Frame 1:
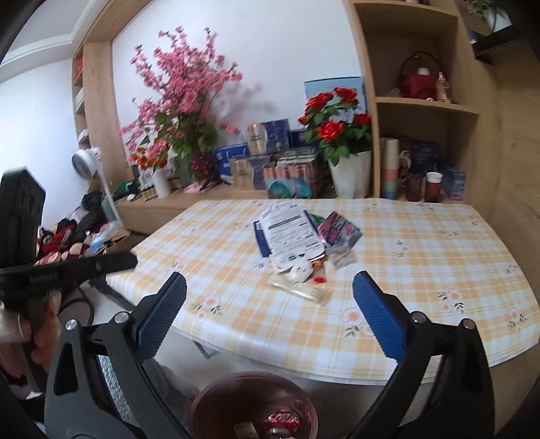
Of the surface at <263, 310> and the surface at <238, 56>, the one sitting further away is the surface at <238, 56>.
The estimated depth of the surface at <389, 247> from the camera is 431 mm.
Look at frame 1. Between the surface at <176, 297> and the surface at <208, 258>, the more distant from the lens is the surface at <208, 258>.
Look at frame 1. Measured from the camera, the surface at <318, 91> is 813 mm away.
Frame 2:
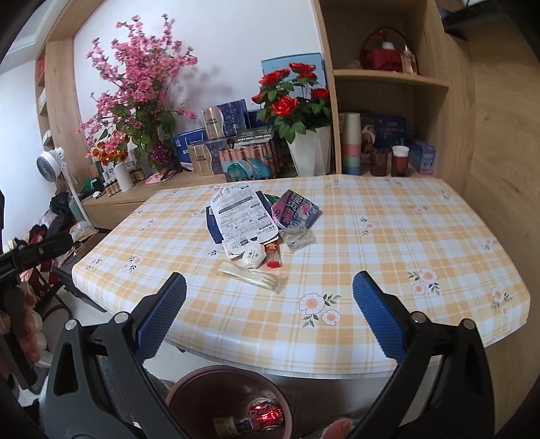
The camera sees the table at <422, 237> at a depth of 354 mm.
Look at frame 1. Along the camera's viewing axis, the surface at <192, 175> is 1230 mm out.
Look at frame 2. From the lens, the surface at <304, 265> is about 362 mm away.
